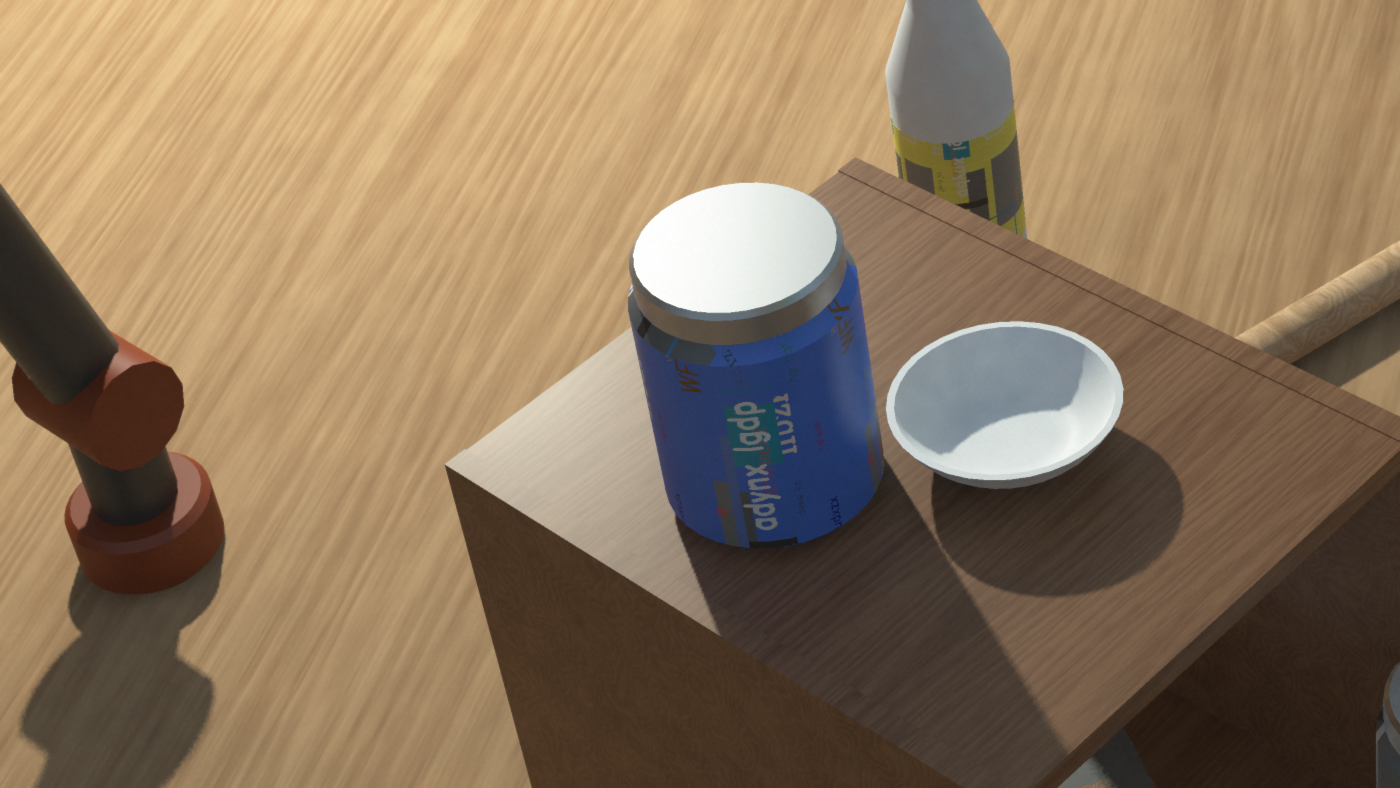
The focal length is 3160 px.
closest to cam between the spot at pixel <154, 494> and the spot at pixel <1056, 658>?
spot at pixel <1056, 658>

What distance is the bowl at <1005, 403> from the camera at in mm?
1198

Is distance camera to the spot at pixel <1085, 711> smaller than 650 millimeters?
nope

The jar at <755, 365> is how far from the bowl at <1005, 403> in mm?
141

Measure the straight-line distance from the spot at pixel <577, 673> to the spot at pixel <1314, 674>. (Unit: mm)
300

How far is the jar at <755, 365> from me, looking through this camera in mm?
1097

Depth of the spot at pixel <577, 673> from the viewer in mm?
1244

